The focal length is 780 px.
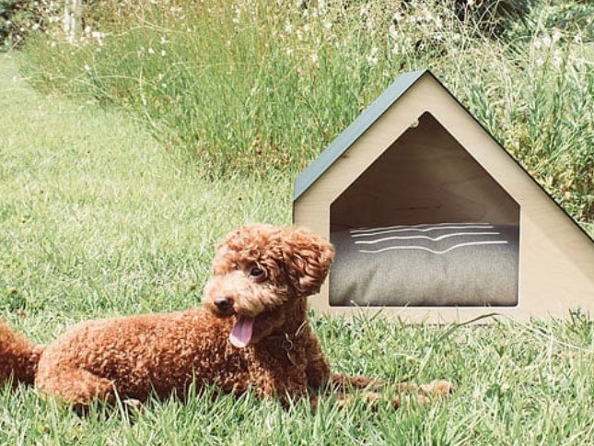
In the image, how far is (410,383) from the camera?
1.76 metres

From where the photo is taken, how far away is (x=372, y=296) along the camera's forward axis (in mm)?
2311

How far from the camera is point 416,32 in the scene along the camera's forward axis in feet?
14.6

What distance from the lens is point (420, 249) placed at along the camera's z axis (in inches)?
94.9

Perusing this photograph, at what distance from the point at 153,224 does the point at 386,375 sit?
5.27 ft

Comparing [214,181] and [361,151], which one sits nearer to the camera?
[361,151]

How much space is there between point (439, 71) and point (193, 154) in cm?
143

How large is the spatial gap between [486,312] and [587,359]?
0.43 metres

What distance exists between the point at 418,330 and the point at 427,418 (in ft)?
2.06

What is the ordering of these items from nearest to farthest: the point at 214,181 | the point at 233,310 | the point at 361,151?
the point at 233,310 → the point at 361,151 → the point at 214,181

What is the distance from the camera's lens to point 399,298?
2315 millimetres

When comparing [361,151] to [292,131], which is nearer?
[361,151]

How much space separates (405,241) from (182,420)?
3.63 feet

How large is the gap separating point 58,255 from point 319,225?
3.53 ft

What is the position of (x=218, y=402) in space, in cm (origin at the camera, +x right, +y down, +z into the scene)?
(-16, 37, 164)

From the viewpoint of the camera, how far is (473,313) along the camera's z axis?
229 centimetres

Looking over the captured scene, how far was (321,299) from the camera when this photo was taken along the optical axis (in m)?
2.24

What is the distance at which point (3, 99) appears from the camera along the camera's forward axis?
888 cm

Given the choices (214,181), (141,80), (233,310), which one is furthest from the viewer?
(141,80)

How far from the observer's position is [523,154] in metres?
3.65

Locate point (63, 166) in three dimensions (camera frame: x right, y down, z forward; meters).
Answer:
(-1.39, -0.34, 4.70)

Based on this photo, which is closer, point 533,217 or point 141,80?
point 533,217

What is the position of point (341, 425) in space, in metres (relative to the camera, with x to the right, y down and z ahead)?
(0.09, 0.40, 1.56)
